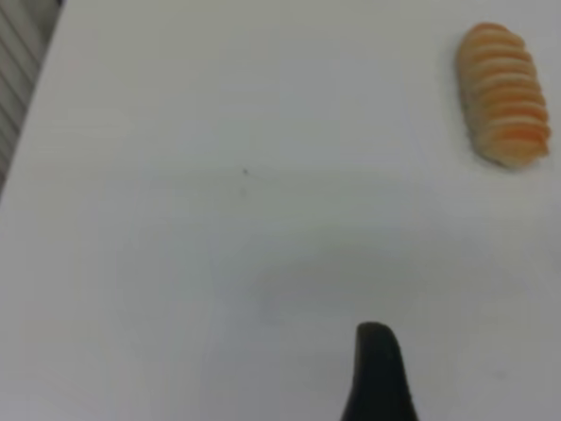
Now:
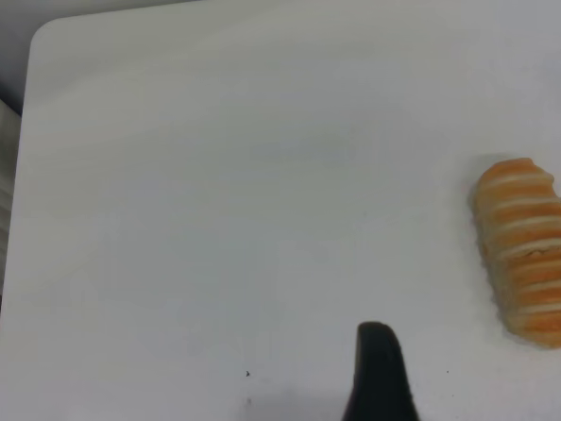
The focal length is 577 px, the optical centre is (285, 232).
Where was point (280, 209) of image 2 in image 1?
[286, 58]
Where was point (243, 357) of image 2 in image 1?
[241, 162]
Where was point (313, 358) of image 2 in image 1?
[303, 167]
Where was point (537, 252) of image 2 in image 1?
[506, 82]
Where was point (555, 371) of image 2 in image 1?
[515, 189]
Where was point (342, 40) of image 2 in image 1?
out of view
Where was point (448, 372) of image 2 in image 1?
[421, 184]
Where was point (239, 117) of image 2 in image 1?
out of view
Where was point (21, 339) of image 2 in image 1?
[43, 134]
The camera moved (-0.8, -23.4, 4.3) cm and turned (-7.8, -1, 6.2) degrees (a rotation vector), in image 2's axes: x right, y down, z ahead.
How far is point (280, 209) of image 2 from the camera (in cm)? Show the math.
Same point in image 1: (286, 58)
Lens distortion: small
Without the rotation = (286, 58) rotated by (7.8, 1, -6.2) degrees = (272, -31)
Disparity in y = -31 - 209 = -240 px
Pixels from centre = -31 - 232 = -263 px
Depth = (focal length × move down - pixels from centre × move ahead) / disparity = (577 × (-23.4) - (-263) × 4.3) / (-240) = (-13501.8 - (-1130.9)) / (-240) = -12370.9 / (-240) = 51.5 cm
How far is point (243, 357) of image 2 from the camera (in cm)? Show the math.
Same point in image 1: (241, 162)
Lens distortion: small
Without the rotation = (241, 162) rotated by (7.8, 1, -6.2) degrees = (238, 86)
Disparity in y = 86 - 357 = -271 px
Pixels from centre = 86 - 232 = -146 px
Depth = (focal length × move down - pixels from centre × move ahead) / disparity = (577 × (-23.4) - (-146) × 4.3) / (-271) = (-13501.8 - (-627.8)) / (-271) = -12874 / (-271) = 47.5 cm
